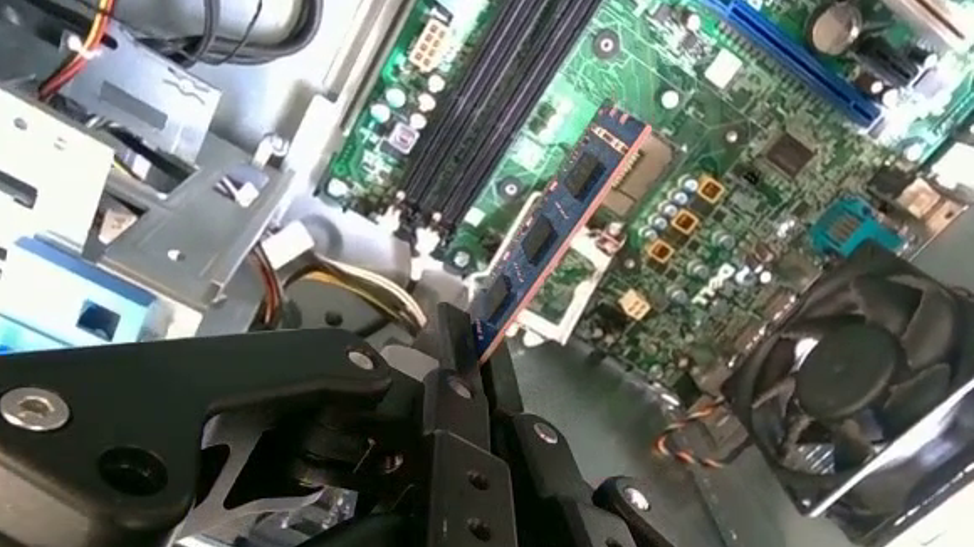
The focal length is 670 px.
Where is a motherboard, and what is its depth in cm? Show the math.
Location: (803, 96)
Edge pixels: (324, 183), (939, 183)
Apparent span = 939 - 324 = 615 px
Physical span ≈ 29.0 cm
Distance = focal length · physical span / apparent span = 670 · 29.0 / 615 = 31.6 cm
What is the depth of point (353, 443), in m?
0.109
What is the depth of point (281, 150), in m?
0.289
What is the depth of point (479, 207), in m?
0.330
